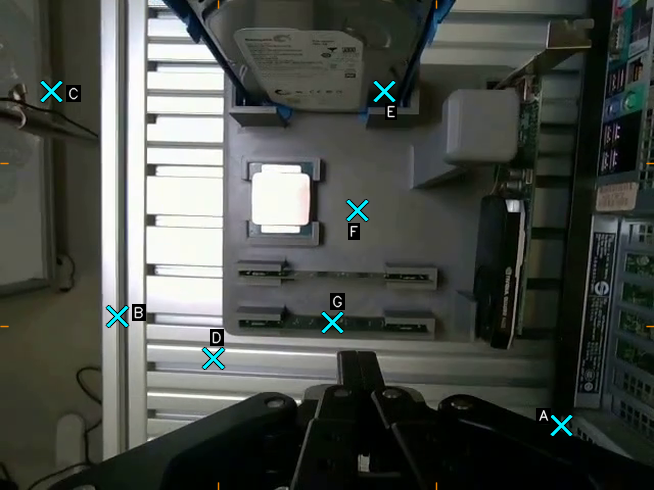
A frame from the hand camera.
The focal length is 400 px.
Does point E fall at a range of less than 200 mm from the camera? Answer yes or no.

no

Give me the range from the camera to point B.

around 324 mm

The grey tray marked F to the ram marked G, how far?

around 89 mm

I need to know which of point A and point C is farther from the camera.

point C

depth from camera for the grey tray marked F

around 304 mm

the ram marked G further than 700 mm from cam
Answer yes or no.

no

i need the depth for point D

around 325 mm

